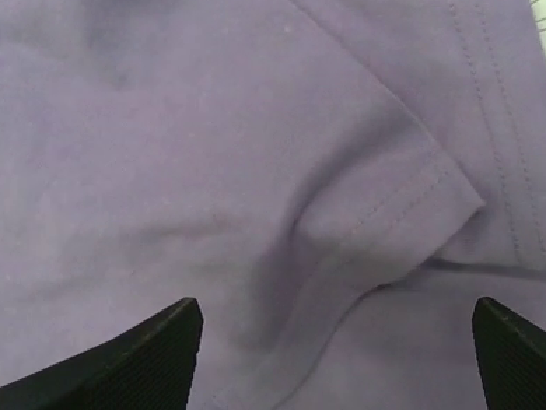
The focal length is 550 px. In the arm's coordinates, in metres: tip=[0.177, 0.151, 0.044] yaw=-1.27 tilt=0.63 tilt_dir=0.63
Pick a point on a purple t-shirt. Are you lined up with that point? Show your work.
Purple t-shirt: pixel (276, 111)
Going straight down, the gripper lands at: (359, 271)
Offset right in the picture ≈ -0.027 m
Offset up in the picture ≈ 0.051 m
Picture right, in the arm's axes = (cos(yaw), sin(yaw)) = (cos(-1.27), sin(-1.27)) = (0.296, -0.955)
Picture up, in the arm's axes = (-sin(yaw), cos(yaw)) = (0.955, 0.296)
Move = offset right × picture right + offset up × picture up = -0.027 × (0.296, -0.955) + 0.051 × (0.955, 0.296) = (0.041, 0.041) m
Target = tip + move = (0.177, 0.151) + (0.041, 0.041) = (0.218, 0.192) m
Length of the move = √(0.041² + 0.041²) = 0.058 m
Lined up (within 0.02 m)? 0.058 ≥ 0.02, so no
